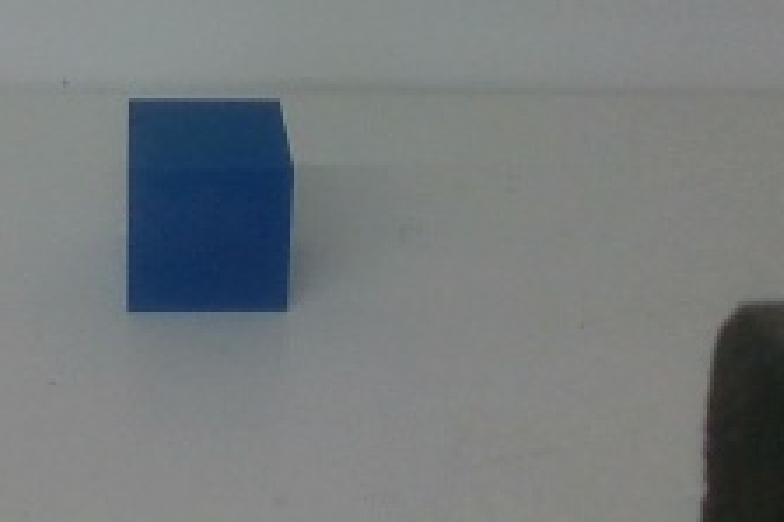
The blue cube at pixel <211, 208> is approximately 50 mm in width.
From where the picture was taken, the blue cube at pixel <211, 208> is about 478 mm away.
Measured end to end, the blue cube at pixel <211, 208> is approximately 70 mm.
